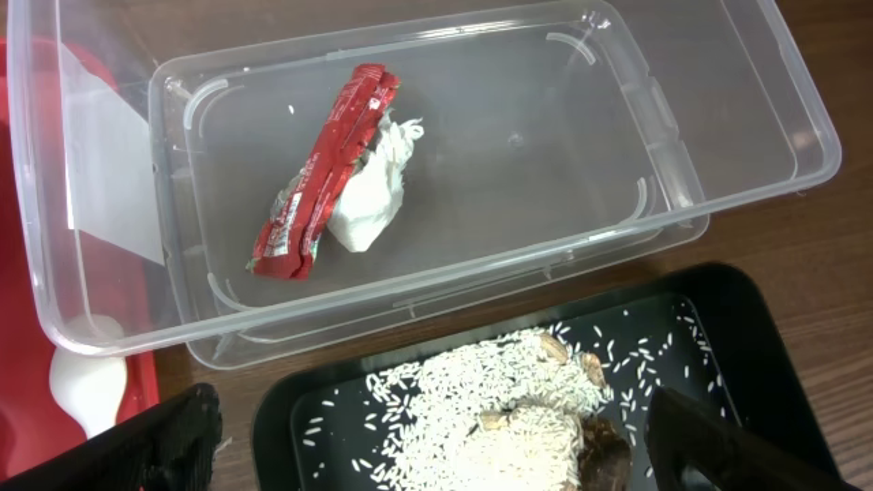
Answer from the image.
Operator: Tell me which is closer to the gripper: the white paper at (107, 145) or the red wrapper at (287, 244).
Robot: The red wrapper sits closer.
Operator: Along the gripper's forward direction, how far do the fingertips have left to the black tray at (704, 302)?
Robot: Roughly 154 mm ahead of the tips.
Operator: Determine the left-right offset of the black tray from the fingertips.
Robot: Probably 161 mm right.
